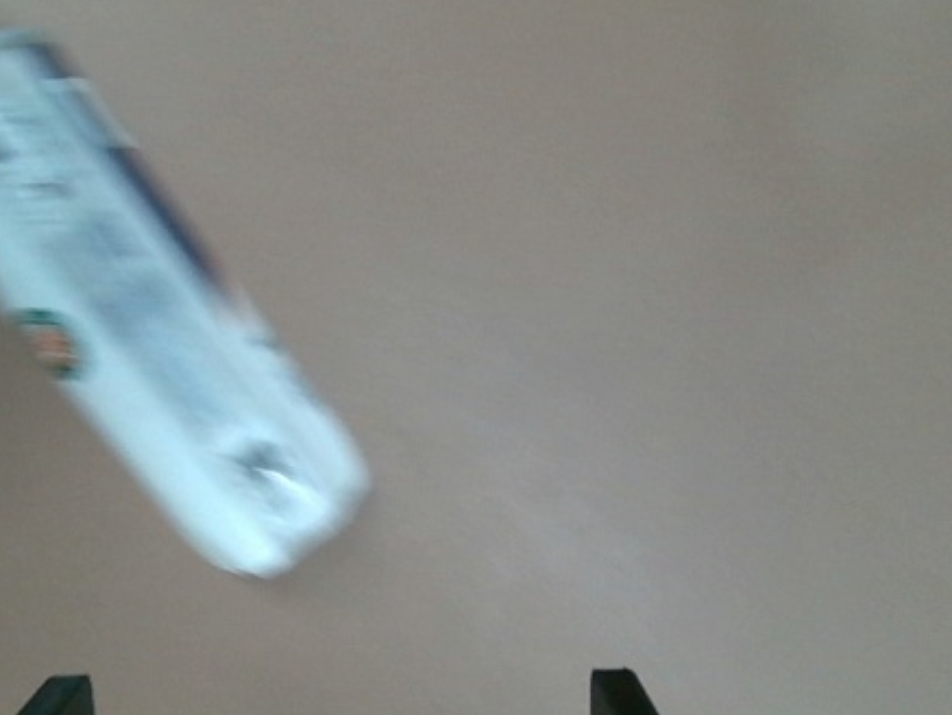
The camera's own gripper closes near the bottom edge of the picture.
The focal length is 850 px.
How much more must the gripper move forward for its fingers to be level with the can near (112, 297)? The can near (112, 297): 14.1 centimetres.
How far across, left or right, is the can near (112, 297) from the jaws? Maybe 8.9 centimetres left.
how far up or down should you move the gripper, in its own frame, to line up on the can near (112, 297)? Move the gripper 7.2 centimetres up.
